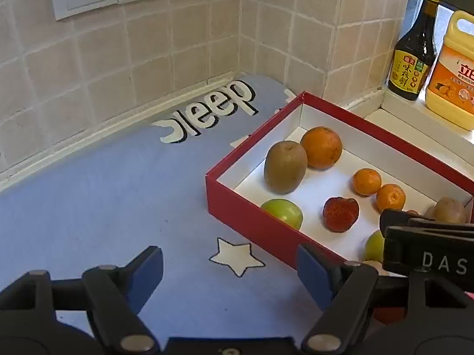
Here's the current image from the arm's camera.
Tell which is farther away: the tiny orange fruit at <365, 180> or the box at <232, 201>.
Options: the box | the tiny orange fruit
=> the tiny orange fruit
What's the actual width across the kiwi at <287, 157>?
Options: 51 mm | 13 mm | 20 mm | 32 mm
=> 51 mm
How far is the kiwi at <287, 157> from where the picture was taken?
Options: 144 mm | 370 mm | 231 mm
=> 370 mm
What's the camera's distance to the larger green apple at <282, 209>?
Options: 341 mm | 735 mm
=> 341 mm
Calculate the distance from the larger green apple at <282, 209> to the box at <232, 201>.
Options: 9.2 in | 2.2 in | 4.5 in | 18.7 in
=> 2.2 in
